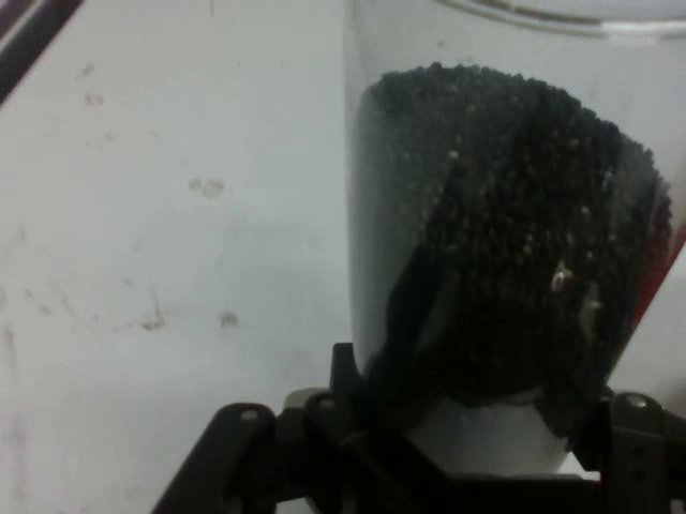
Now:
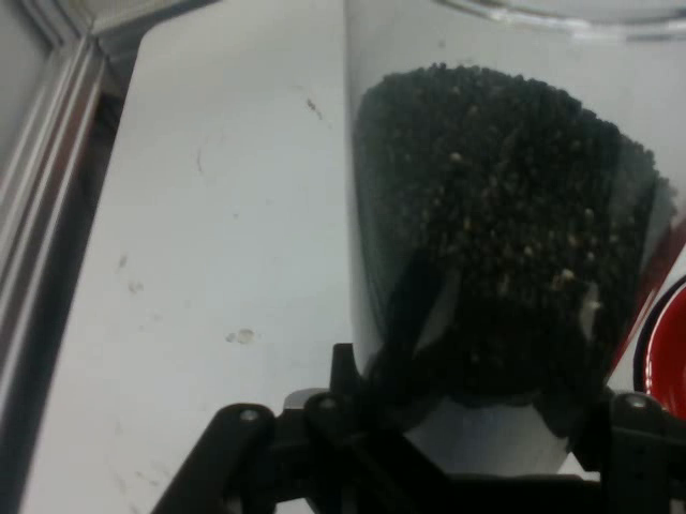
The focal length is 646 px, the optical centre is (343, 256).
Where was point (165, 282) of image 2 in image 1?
[134, 107]
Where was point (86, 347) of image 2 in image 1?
[13, 144]
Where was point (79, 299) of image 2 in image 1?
[24, 93]
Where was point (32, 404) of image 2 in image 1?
out of view
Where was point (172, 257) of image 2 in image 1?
[151, 85]
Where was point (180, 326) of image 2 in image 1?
[138, 156]
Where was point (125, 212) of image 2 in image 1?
[111, 25]
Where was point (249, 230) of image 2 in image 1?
[252, 86]
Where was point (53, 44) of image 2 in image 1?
out of view
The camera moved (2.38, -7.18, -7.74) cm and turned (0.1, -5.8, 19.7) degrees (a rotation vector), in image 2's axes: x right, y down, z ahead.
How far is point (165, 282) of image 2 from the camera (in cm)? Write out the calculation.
Same point in image 1: (134, 107)
Lens distortion: small
Without the rotation = (134, 107) rotated by (-0.1, 5.8, -19.7) degrees = (167, 178)
Disparity in y = 178 - 282 = -104 px
Pixels from centre = 178 - 256 = -78 px
Depth = (focal length * move down - pixels from centre * move ahead) / disparity = (646 * (-7.18) - (-78) * (-7.74)) / (-104) = (-4638.28 - 603.72) / (-104) = -5242 / (-104) = 50.4 cm
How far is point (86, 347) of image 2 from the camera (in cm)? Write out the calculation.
Same point in image 1: (13, 144)
Lens distortion: small
Without the rotation = (13, 144) rotated by (-0.1, 5.8, -19.7) degrees = (74, 252)
Disparity in y = 252 - 347 = -95 px
Pixels from centre = 252 - 256 = -4 px
Depth = (focal length * move down - pixels from centre * move ahead) / disparity = (646 * (-7.18) - (-4) * (-7.74)) / (-95) = (-4638.28 - 30.96) / (-95) = -4669.24 / (-95) = 49.1 cm
